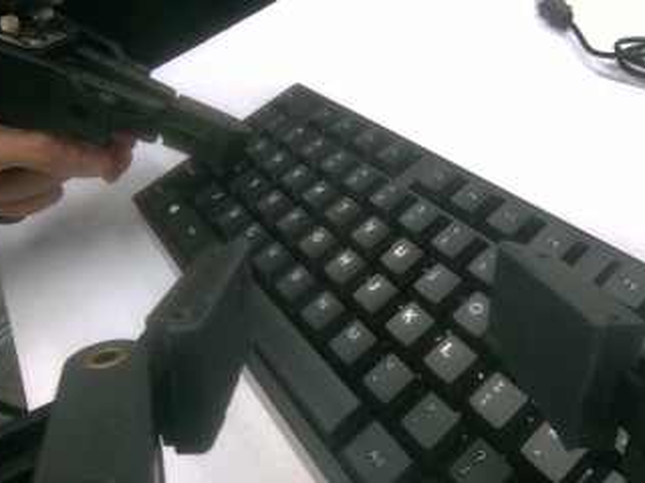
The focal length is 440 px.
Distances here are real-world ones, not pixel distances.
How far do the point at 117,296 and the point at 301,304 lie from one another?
0.368 feet

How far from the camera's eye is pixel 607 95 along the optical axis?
0.771ft

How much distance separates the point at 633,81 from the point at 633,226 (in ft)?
0.352

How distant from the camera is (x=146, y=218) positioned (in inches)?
9.62

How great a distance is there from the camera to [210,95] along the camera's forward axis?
0.343 metres

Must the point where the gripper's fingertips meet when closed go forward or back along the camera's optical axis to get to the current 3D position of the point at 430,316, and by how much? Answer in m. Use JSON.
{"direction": "forward", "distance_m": 0.043}

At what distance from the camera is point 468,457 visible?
0.412 ft

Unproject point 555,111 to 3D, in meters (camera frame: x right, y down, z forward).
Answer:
(0.128, -0.072, 0.237)

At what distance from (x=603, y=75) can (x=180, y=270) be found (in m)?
0.257

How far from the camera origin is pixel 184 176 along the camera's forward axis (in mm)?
251

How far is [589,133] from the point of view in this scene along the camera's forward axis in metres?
0.220

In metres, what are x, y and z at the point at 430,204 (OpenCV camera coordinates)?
(0.047, -0.016, 0.190)

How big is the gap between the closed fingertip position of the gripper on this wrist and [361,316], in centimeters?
6.1

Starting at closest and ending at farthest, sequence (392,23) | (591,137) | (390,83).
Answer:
1. (591,137)
2. (390,83)
3. (392,23)

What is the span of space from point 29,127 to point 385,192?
16.2 cm

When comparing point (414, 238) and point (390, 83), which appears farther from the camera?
point (390, 83)

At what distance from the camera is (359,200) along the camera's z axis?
0.204 meters

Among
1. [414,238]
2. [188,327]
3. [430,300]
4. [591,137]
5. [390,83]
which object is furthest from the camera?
[390,83]

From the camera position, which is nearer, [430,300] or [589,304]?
[589,304]

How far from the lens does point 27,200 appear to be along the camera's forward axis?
0.237 m

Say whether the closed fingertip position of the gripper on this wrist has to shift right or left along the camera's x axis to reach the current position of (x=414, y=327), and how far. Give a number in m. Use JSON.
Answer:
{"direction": "right", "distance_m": 0.021}

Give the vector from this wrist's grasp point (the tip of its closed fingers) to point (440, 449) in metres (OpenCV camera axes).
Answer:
(0.024, 0.056, 0.017)

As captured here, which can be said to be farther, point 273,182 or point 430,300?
point 273,182

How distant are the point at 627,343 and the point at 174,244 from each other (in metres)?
0.201

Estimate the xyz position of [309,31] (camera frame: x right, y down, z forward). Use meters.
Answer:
(-0.011, -0.179, 0.371)

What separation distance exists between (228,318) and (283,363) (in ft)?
0.287

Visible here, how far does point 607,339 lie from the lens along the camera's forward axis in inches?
2.57
